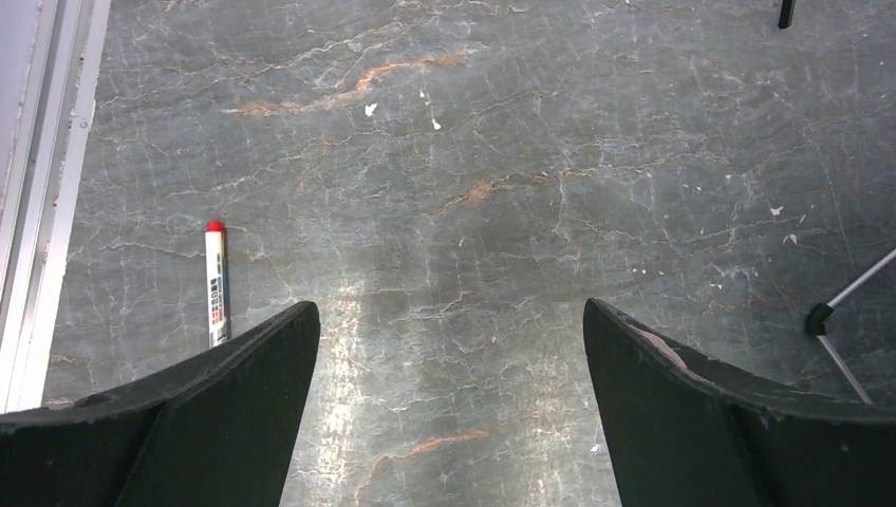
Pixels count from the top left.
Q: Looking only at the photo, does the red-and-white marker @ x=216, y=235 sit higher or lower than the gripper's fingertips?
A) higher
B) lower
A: A
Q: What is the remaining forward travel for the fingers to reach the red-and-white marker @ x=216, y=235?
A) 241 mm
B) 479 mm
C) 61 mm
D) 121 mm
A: D
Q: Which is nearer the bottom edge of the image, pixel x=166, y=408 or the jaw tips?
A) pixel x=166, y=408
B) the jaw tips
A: A
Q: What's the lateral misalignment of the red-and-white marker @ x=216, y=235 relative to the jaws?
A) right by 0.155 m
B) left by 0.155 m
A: B
